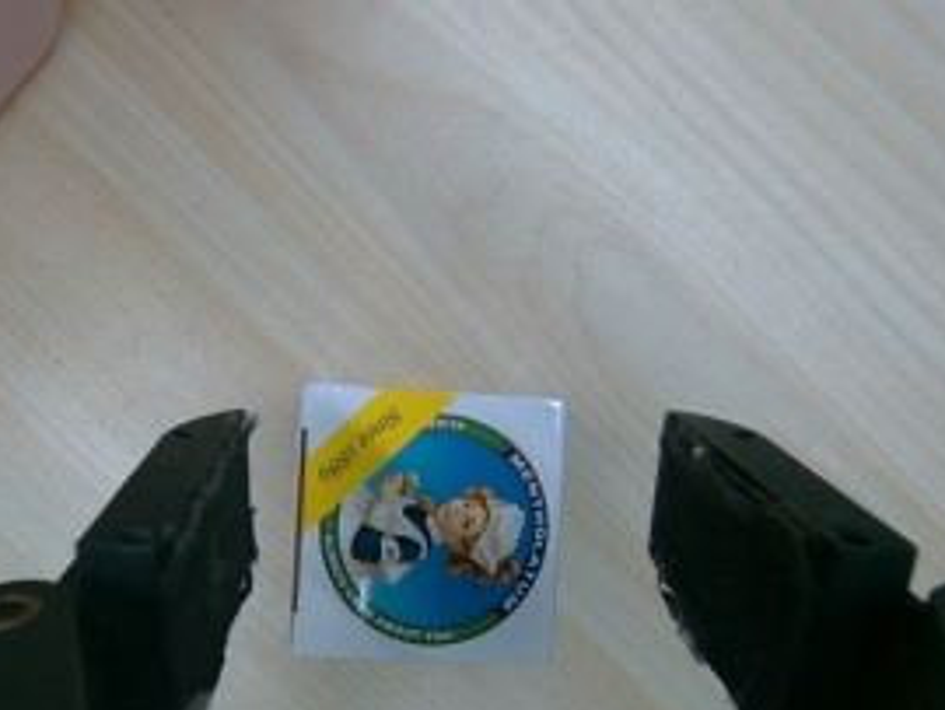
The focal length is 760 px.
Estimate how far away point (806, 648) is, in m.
0.07
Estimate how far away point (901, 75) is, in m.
0.19
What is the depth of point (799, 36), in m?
0.19
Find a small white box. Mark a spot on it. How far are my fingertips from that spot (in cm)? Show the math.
Where the fingertips would meet: pixel (447, 463), depth: about 11.2 cm
Small white box: pixel (432, 463), depth: about 12.6 cm
Ahead = object depth - fingertip depth = 12.6 - 11.2 = 1.4 cm
Right of the fingertips: about -0.1 cm
Down from the fingertips: about 0.1 cm
Straight-line distance = sqrt(ahead^2 + right^2 + down^2) = sqrt(1.4^2 + (-0.1)^2 + 0.1^2) = 1.4 cm
